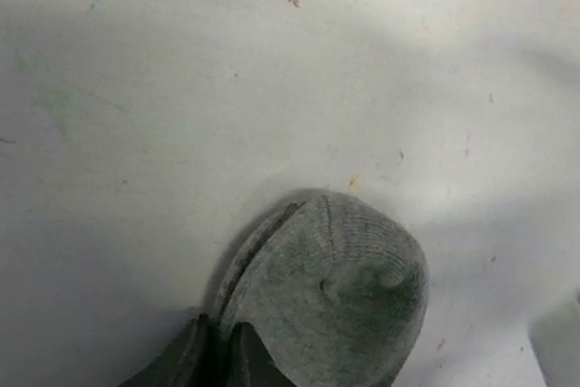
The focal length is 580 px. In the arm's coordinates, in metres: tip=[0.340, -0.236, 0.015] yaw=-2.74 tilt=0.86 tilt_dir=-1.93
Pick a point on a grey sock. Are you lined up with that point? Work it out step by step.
Grey sock: pixel (326, 279)
Spot straight below the gripper: (208, 328)
Gap right in the image ≈ 0.041 m
Gap up in the image ≈ 0.005 m
Image right, in the arm's axes = (cos(yaw), sin(yaw)) = (cos(-2.74), sin(-2.74)) = (-0.920, -0.391)
Image up, in the arm's axes = (-sin(yaw), cos(yaw)) = (0.391, -0.920)
Move = gap right × image right + gap up × image up = 0.041 × (-0.920, -0.391) + 0.005 × (0.391, -0.920) = (-0.036, -0.021) m
Target = tip + move = (0.340, -0.236) + (-0.036, -0.021) = (0.304, -0.257) m
Distance to move = √((-0.036)² + (-0.021)²) = 0.042 m
Lined up (within 0.02 m)? 0.042 ≥ 0.02, so no
